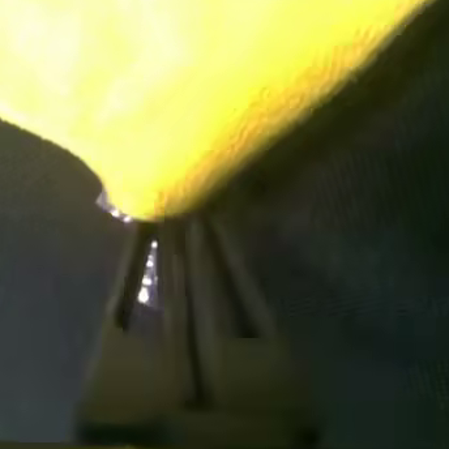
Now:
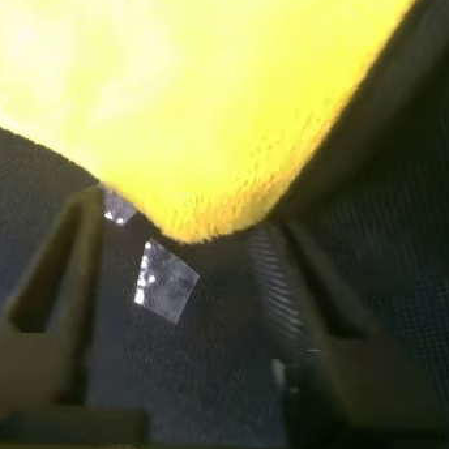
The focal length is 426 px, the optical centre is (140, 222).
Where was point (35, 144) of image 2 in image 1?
[43, 139]
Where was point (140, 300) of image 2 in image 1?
[144, 299]
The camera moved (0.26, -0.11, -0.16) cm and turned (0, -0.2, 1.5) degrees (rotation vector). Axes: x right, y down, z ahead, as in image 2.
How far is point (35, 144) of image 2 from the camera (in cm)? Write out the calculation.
Same point in image 1: (43, 139)
Lens distortion: small
Corrected for the turn = (43, 139) rotated by (0, 0.2, -1.5) degrees = (42, 142)
Shift in x = 42 − 35 = 7 px, too small to triangulate
Depth ≈ 14.7 cm
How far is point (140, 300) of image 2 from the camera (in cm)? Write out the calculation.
Same point in image 1: (144, 299)
Lens distortion: small
Corrected for the turn = (144, 299) rotated by (0, 0.2, -1.5) degrees = (148, 299)
Shift in x = 148 − 140 = 8 px, too small to triangulate
Depth ≈ 15.3 cm
